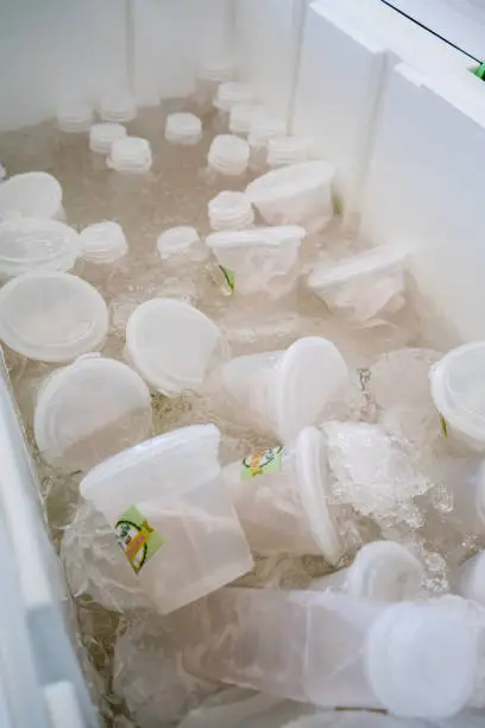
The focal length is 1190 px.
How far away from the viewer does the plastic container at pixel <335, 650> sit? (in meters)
0.750 m

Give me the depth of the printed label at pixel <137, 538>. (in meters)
0.775 m

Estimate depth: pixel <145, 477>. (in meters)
0.783 m

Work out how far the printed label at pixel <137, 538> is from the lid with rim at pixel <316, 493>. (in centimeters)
12.2 cm

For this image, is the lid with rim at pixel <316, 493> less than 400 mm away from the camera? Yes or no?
no

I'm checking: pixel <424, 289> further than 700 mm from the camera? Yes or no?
yes

